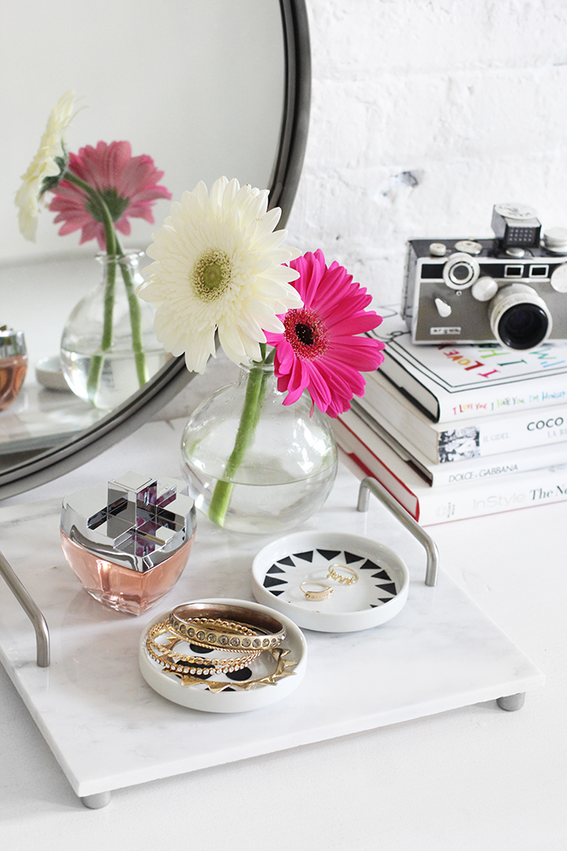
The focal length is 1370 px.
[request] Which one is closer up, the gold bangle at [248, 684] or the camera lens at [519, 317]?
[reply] gold bangle
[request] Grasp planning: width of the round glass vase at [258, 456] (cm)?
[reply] 10.2
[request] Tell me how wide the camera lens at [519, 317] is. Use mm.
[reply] 49
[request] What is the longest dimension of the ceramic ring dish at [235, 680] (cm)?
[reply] 9.2
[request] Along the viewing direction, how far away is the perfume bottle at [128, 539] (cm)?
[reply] 82.8
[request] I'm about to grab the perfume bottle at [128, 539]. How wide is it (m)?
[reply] 0.083
